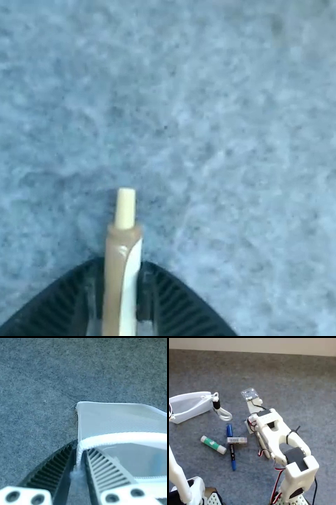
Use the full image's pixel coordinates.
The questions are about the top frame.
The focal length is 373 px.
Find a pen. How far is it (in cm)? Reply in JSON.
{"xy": [121, 240], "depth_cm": 12.1}
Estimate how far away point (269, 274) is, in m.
0.132
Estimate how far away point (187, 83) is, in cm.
12.4
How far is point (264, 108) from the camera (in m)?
0.126
